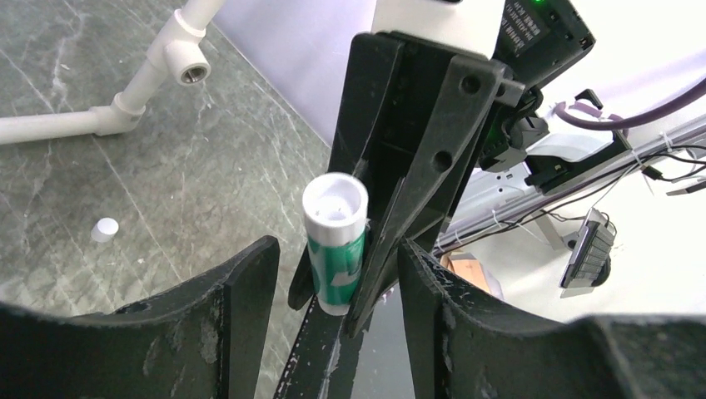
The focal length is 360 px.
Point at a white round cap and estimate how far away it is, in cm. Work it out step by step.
Location: (106, 228)
Opposite edges: (94, 239), (114, 219)
Size in pixels = sqrt((114 - 94)^2 + (239 - 219)^2) = 28 px
True size ≈ 2.8 cm
Distance = focal length * true size / size in pixels = 360 * 2.8 / 28 = 36.0 cm
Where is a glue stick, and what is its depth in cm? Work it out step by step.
Location: (334, 199)
Opposite edges: (307, 244), (363, 244)
Size in pixels = 363 - 307 = 56 px
True size ≈ 1.8 cm
Distance = focal length * true size / size in pixels = 360 * 1.8 / 56 = 11.6 cm
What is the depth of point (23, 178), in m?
0.354
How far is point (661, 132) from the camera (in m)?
0.705
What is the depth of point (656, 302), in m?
1.210
